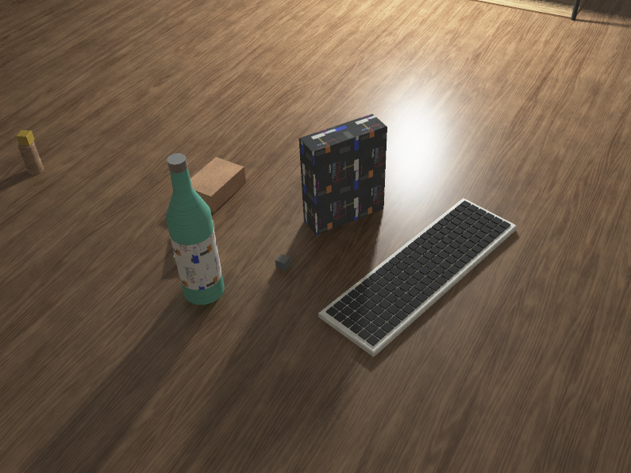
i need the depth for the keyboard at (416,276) Around 1.26 m.
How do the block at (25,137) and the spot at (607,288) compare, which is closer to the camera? The spot at (607,288).
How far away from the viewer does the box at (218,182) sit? Around 1.45 m.
